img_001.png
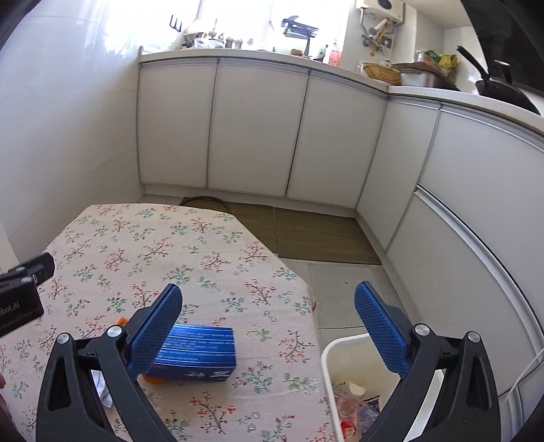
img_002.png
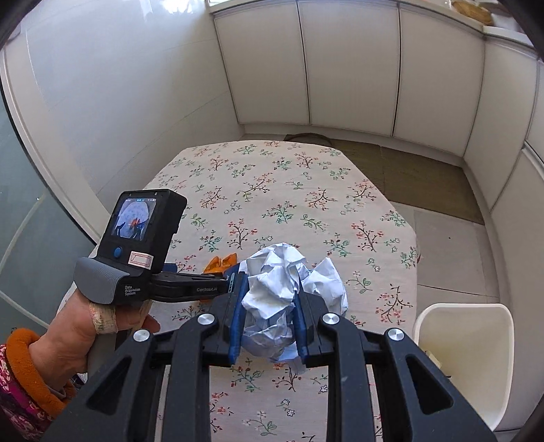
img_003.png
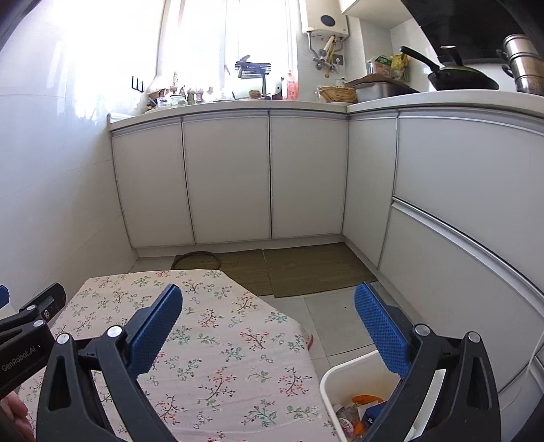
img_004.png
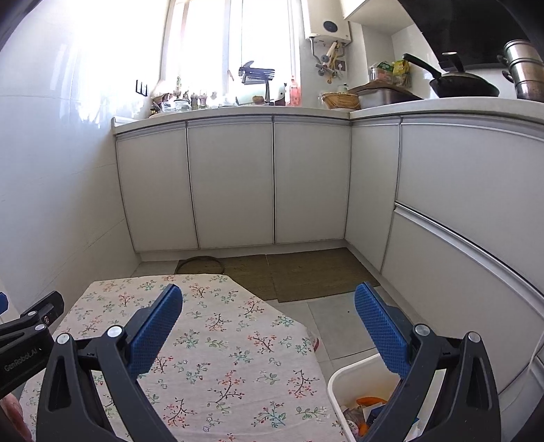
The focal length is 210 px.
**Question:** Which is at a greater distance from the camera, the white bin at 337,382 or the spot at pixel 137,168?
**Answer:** The spot at pixel 137,168

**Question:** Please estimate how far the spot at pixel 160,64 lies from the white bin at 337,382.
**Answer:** 2062 millimeters

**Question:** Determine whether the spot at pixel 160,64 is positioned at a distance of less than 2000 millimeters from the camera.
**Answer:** Yes

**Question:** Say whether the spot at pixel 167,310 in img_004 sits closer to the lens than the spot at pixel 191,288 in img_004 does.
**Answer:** Yes

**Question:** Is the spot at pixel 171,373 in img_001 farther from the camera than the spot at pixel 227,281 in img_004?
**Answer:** No

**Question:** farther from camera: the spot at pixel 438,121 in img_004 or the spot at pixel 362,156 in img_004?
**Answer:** The spot at pixel 362,156 in img_004

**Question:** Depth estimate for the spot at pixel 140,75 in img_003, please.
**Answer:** 984 millimeters

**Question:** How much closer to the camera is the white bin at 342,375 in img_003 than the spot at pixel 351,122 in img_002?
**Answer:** 594 millimeters

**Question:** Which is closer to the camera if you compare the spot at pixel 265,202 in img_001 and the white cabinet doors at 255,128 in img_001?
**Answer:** The white cabinet doors at 255,128 in img_001

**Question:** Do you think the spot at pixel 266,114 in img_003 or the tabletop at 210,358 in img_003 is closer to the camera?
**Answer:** The tabletop at 210,358 in img_003

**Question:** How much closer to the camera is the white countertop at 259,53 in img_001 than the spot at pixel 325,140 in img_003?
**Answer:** 268 millimeters

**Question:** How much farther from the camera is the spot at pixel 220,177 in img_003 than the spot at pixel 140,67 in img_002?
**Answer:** 507 millimeters

